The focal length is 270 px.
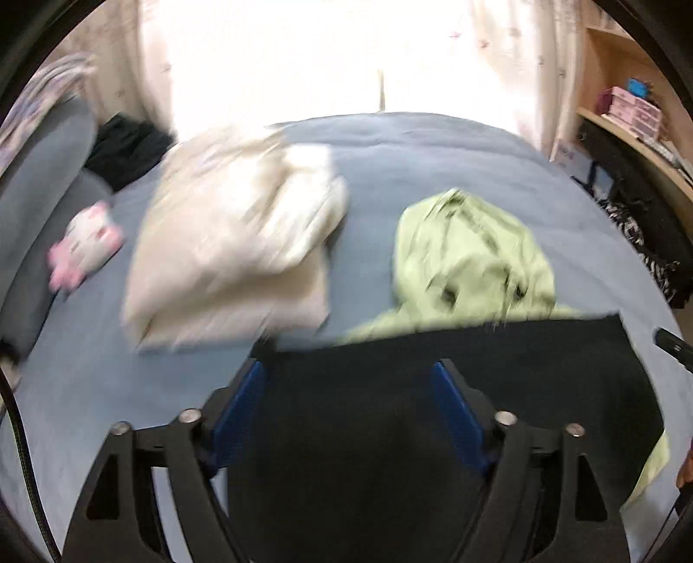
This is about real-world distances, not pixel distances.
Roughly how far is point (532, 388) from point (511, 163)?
2.112ft

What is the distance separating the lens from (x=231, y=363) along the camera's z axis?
0.27 meters

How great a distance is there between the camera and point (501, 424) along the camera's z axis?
0.209ft

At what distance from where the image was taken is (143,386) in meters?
0.25

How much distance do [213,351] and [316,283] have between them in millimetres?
148

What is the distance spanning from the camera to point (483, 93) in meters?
0.78

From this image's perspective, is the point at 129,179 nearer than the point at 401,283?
No

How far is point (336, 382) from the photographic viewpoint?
23.8 centimetres

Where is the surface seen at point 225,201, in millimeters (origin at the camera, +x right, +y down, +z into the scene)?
(-113, -86, 224)

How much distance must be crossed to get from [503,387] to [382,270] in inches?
8.10

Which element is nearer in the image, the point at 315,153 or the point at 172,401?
the point at 172,401

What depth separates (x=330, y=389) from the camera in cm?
23.3

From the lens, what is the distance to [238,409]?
0.262 feet

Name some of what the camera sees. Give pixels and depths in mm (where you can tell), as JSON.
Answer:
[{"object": "large black garment", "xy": [542, 368], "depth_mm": 225}, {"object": "pink-and-white plush toy", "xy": [87, 247]}, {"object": "folded cream quilt", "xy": [234, 260], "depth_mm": 208}, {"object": "blue-grey bed", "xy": [433, 152], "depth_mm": 596}]

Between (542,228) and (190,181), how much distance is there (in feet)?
1.92

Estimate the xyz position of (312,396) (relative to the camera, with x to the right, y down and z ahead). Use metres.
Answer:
(-0.030, 0.094, 0.230)

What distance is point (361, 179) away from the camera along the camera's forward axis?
19.56 inches

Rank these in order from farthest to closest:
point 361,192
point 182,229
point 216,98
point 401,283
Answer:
1. point 216,98
2. point 361,192
3. point 401,283
4. point 182,229
